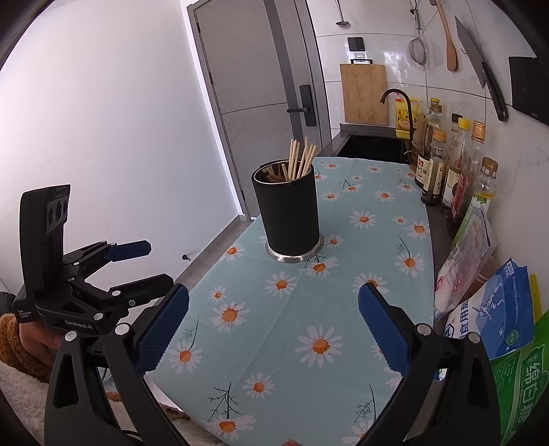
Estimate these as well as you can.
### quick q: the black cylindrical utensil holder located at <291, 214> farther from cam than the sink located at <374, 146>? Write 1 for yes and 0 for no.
0

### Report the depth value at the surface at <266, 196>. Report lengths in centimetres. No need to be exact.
That's 33cm.

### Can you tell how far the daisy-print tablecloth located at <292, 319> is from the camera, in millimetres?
Its depth is about 302mm.

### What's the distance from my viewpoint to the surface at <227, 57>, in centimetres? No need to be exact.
113cm or so.

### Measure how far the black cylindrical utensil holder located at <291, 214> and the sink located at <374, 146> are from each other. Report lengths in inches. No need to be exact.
Roughly 38in.

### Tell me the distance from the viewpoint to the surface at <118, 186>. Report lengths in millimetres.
Maybe 1049mm.

